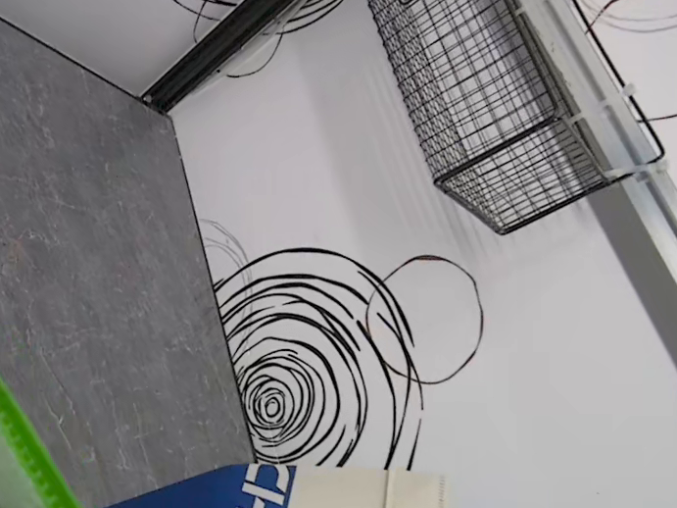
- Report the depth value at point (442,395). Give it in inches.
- Around 27.1 in
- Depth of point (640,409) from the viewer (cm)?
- Around 61.6 cm
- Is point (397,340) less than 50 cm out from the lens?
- No
